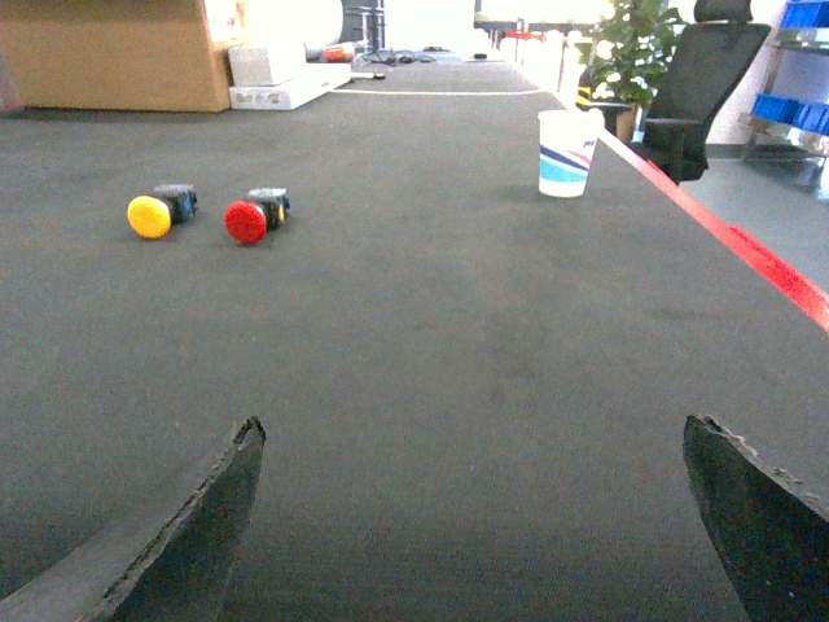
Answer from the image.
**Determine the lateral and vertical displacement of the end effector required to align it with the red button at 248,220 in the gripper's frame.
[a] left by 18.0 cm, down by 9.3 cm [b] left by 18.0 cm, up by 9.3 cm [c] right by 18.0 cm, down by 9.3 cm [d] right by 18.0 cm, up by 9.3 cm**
a

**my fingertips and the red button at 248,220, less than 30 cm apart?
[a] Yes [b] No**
b

